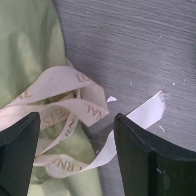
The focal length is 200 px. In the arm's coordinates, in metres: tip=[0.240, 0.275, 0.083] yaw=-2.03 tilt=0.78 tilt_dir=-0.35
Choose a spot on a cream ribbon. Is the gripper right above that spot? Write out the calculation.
Cream ribbon: pixel (70, 107)
Going straight down, the gripper lands at: (78, 111)
Error right in the picture ≈ -0.007 m
Error up in the picture ≈ 0.005 m
Picture right, in the arm's axes = (cos(yaw), sin(yaw)) = (cos(-2.03), sin(-2.03)) = (-0.443, -0.896)
Picture up, in the arm's axes = (-sin(yaw), cos(yaw)) = (0.896, -0.443)
Move = error right × picture right + error up × picture up = -0.007 × (-0.443, -0.896) + 0.005 × (0.896, -0.443) = (0.008, 0.004) m
Target = tip + move = (0.240, 0.275) + (0.008, 0.004) = (0.248, 0.279) m
Distance to move = √(0.008² + 0.004²) = 0.009 m
Lined up (within 0.02 m)? 0.009 < 0.02, so yes
